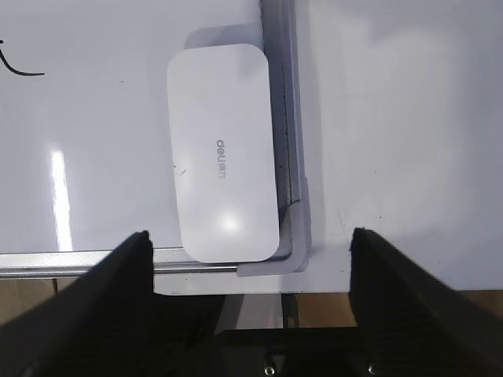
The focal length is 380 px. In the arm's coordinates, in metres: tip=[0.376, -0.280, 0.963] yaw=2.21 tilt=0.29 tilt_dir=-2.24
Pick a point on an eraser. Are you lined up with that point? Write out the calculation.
Eraser: at (222, 184)
Where the gripper would land: (260, 191)
Offset right in the image ~ -0.023 m
Offset up in the image ~ 0.005 m
Image right, in the arm's axes = (cos(yaw), sin(yaw)) = (cos(2.21), sin(2.21)) = (-0.597, 0.803)
Image up, in the arm's axes = (-sin(yaw), cos(yaw)) = (-0.803, -0.597)
Move = offset right * image right + offset up * image up = -0.023 * (-0.597, 0.803) + 0.005 * (-0.803, -0.597) = (0.010, -0.021) m
Goal = tip + move = (0.376, -0.280) + (0.010, -0.021) = (0.386, -0.301) m
Distance to move = sqrt(0.010**2 + (-0.021)**2) = 0.023 m
Lined up (within 0.02 m)? 0.023 >= 0.02, so no
